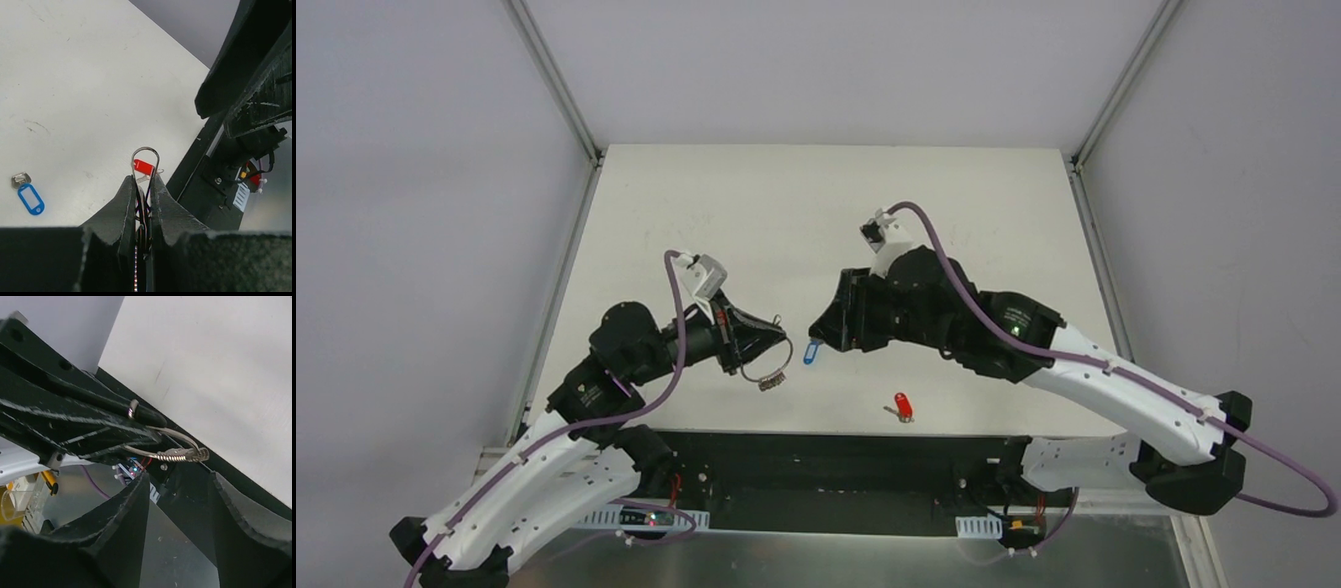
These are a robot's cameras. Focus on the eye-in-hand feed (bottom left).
> nearer the camera? the point at <45, 440> or the point at <70, 371>
the point at <70, 371>
> the depth at the point at <80, 446> in inches?
8.5 in
> Please tell me whether the point at <41, 314> or the point at <111, 501> is farther from the camera.
the point at <41, 314>
> Depth order question: does the point at <69, 518> come after the point at <33, 443> going away from the camera? Reply YES or NO.
YES
